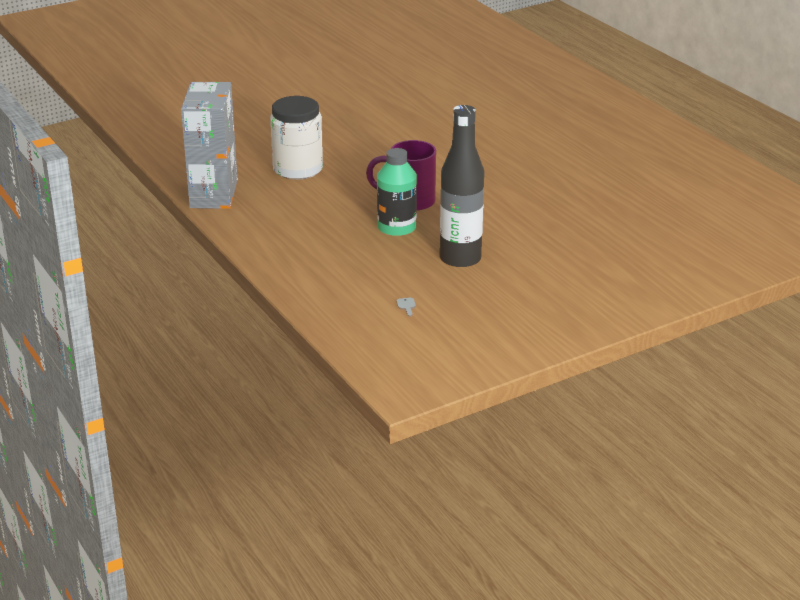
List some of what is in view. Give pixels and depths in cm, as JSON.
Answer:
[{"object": "bottle", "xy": [462, 194], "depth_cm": 201.2}, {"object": "box", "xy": [209, 144], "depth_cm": 215.9}]

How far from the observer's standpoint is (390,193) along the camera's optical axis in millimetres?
2114

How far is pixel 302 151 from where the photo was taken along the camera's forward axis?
2.264 m

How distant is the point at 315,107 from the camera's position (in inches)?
88.82

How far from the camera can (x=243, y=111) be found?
250.4 cm

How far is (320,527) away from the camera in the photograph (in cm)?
290.3

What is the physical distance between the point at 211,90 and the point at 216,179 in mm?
132

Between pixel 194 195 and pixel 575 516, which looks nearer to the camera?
pixel 194 195

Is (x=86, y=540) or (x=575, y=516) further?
(x=575, y=516)

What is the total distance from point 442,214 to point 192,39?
0.929 meters

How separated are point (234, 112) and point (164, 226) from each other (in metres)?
1.457

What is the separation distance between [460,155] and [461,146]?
0.013 metres

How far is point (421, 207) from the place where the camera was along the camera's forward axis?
7.259 feet

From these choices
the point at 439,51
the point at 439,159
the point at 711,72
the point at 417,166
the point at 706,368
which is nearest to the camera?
the point at 417,166

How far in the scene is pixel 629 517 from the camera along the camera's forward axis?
2929 millimetres

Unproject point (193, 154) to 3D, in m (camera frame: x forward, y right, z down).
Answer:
(2.168, -0.306, -0.216)

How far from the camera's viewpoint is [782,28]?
4.400 meters

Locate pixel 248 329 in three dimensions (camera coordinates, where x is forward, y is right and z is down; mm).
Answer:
(3496, -362, 71)
